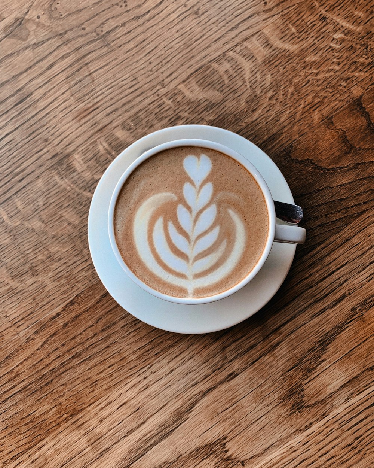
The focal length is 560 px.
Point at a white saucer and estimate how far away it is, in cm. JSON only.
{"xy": [183, 312], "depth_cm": 39.1}
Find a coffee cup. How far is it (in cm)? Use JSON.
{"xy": [193, 222], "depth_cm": 37.0}
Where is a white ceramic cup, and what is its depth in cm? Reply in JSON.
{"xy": [272, 231], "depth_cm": 36.1}
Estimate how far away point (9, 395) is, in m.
0.419
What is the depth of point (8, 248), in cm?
41.8
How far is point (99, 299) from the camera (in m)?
0.417
